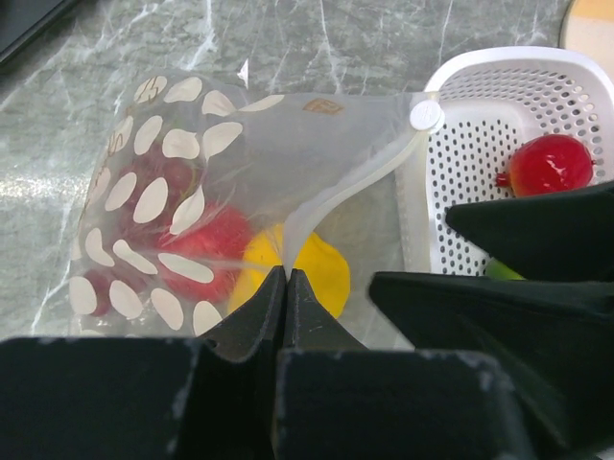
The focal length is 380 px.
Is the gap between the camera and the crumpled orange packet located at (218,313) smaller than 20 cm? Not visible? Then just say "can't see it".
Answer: can't see it
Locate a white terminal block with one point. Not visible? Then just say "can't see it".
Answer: can't see it
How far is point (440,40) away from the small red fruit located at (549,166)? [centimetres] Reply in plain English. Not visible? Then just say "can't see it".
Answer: About 17.6 cm.
